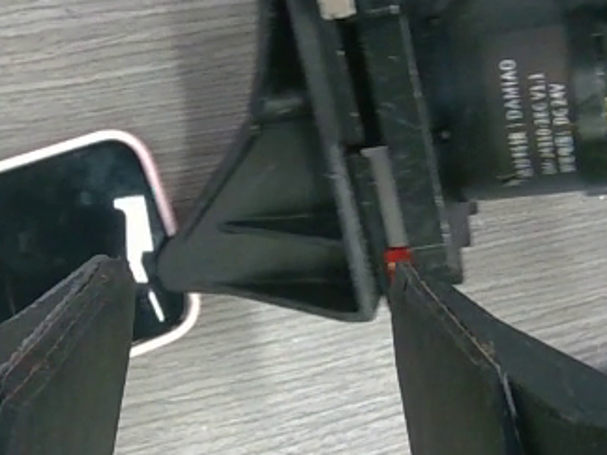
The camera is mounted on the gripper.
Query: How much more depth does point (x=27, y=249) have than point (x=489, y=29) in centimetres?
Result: 6.7cm
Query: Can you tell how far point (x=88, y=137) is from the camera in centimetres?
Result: 24.4cm
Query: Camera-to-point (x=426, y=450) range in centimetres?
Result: 12.4cm
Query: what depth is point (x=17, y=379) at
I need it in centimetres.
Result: 8.9cm
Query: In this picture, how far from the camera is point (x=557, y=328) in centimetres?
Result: 30.1cm
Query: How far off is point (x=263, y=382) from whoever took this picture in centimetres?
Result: 26.8cm
